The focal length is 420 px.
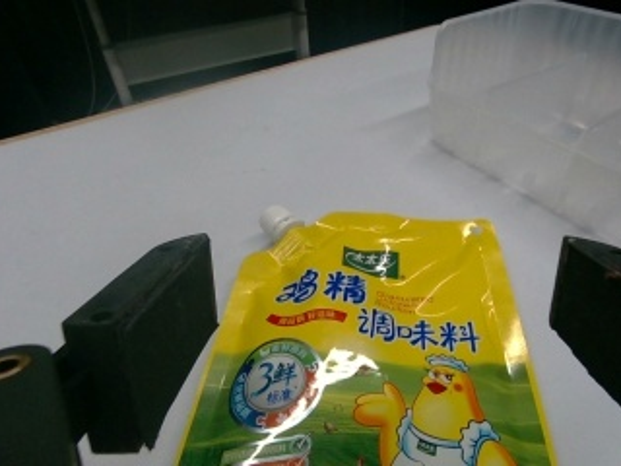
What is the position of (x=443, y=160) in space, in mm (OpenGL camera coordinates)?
(110, 60, -339)

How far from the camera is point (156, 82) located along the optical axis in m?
1.587

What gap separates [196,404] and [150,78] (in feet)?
5.279

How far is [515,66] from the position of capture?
1.224 feet

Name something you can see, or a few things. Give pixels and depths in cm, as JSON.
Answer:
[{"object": "yellow seasoning pouch", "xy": [369, 358], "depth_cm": 18.6}]

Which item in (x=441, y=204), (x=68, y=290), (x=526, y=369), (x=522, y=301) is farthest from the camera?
(x=441, y=204)

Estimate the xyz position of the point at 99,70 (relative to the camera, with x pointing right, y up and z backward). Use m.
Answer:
(-0.730, 0.566, -1.524)

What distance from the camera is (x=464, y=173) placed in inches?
12.73

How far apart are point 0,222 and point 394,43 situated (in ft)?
1.582

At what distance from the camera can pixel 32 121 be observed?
1.441 meters

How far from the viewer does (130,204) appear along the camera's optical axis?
31.9 centimetres

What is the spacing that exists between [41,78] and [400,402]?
1748 mm

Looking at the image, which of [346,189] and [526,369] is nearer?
[526,369]

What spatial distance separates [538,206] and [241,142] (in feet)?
0.813

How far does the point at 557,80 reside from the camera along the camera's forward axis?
0.337m

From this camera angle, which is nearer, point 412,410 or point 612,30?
point 412,410

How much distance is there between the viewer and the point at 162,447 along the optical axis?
0.612 feet

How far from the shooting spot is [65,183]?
346 millimetres
